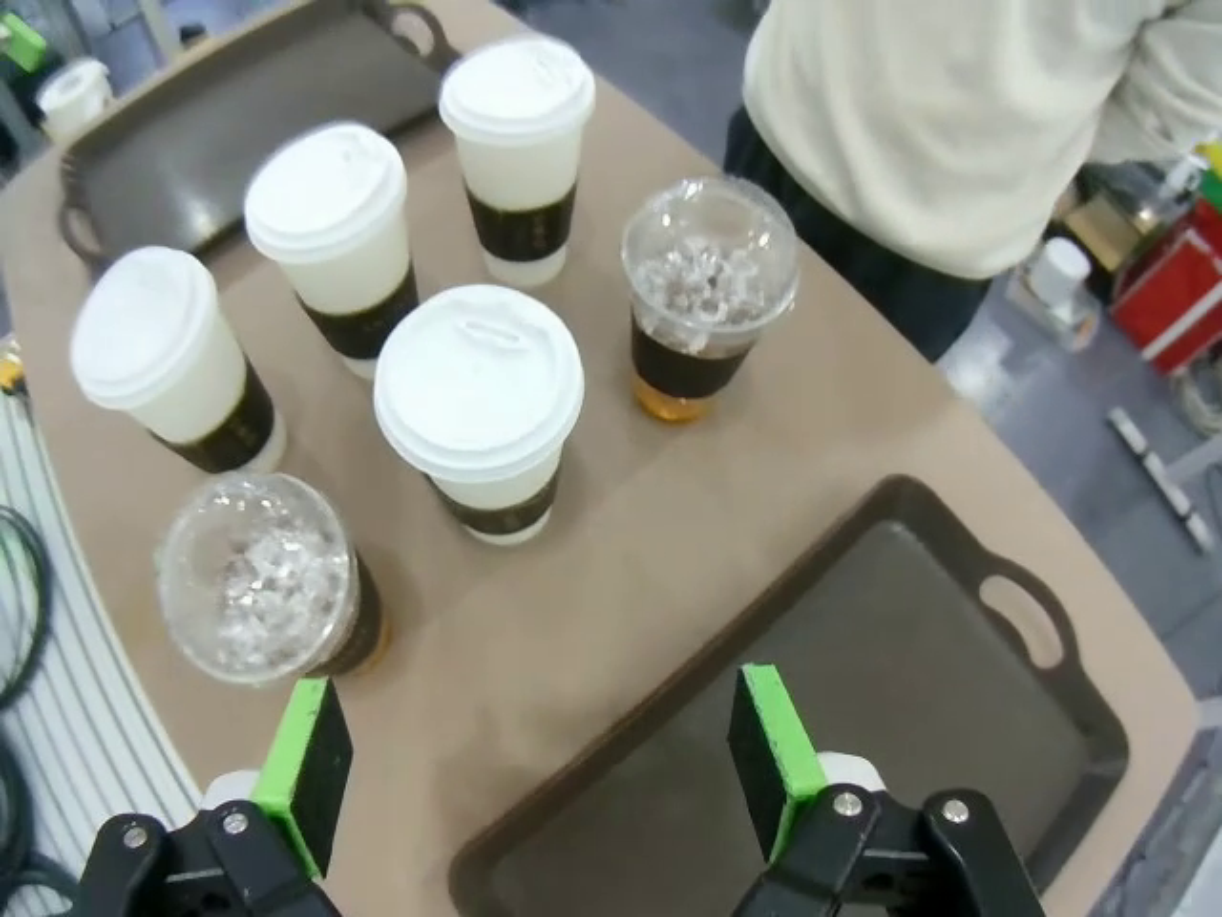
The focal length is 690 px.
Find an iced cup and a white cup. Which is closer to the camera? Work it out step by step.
Iced cup: pixel (711, 247), depth ≈ 30.9 cm
White cup: pixel (482, 381), depth ≈ 27.8 cm
Comparison: 27.8 < 30.9
Closer: white cup
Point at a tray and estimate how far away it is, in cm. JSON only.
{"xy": [909, 677], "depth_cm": 40.5}
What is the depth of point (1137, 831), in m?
0.36
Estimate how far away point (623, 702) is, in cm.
39.4
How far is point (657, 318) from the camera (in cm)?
33.9
